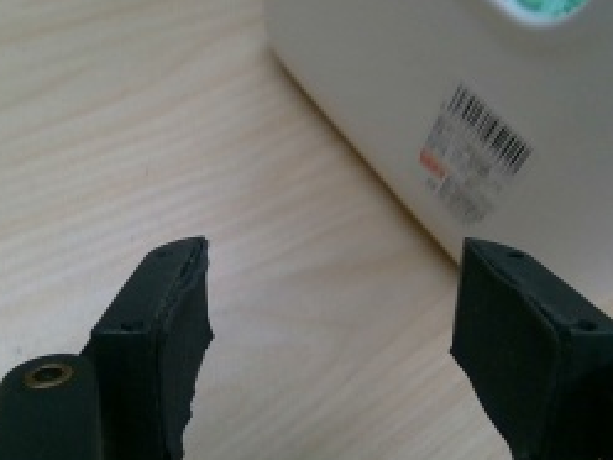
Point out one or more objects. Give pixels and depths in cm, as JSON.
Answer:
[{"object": "barcode label", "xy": [473, 152], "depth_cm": 13.9}]

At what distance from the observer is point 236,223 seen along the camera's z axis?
179 millimetres

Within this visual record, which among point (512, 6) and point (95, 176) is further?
point (95, 176)

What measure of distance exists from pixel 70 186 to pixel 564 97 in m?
0.149

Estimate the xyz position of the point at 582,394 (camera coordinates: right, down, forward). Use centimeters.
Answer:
(3.8, 2.3, 7.4)

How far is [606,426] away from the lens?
7.4 cm

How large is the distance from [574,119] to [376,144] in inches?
2.86

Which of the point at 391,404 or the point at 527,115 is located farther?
the point at 391,404

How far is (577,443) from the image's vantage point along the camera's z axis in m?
0.076

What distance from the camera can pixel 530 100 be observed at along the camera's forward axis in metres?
0.118

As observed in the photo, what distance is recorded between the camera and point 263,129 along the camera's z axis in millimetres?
204

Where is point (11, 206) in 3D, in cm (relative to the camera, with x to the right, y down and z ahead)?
(-9.6, -0.8, 17.2)

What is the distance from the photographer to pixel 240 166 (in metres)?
0.193

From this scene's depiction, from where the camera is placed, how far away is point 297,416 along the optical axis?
0.485 ft

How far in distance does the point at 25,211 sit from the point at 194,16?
11.5cm

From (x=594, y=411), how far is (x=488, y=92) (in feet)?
0.252

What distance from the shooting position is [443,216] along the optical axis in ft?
0.529

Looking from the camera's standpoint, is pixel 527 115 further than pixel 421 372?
No
